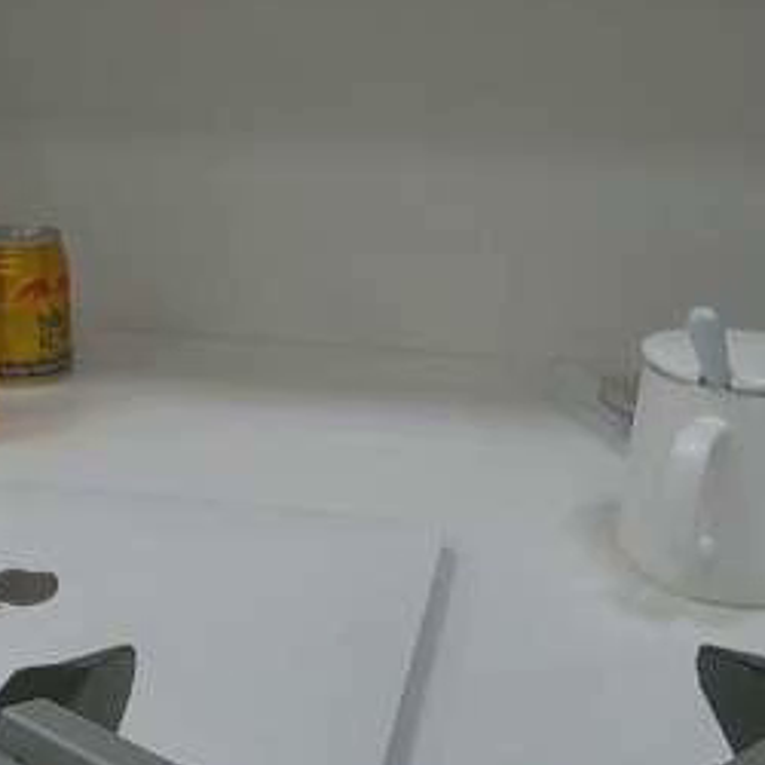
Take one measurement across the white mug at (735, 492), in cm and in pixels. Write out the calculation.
True span: about 11.1 cm
Endpoints: (722, 600), (755, 333)
Span in pixels = sqrt((755 - 722)^2 + (600 - 333)^2) = 269 px
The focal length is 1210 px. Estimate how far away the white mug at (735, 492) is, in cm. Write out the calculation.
Depth = focal length * true span / span in pixels = 1210 * 11.1 / 269 = 49.9 cm
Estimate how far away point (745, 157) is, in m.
0.75
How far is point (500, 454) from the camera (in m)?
0.65
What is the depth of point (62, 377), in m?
0.75
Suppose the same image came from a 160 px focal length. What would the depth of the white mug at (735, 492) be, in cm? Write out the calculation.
Depth = focal length * true span / span in pixels = 160 * 11.1 / 269 = 6.6 cm
